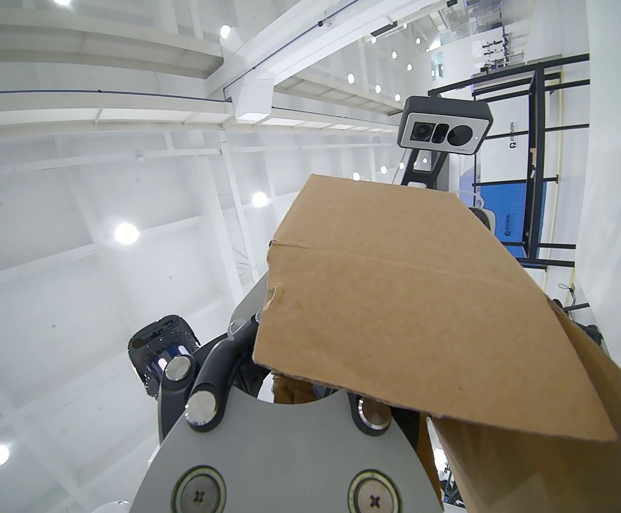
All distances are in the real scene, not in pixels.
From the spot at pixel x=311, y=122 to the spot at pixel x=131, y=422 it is 5.8 meters.
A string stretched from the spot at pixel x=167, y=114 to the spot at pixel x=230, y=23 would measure 1.9 meters.
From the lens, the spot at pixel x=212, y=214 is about 3.7 meters away.
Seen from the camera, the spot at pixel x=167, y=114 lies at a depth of 3.1 meters.
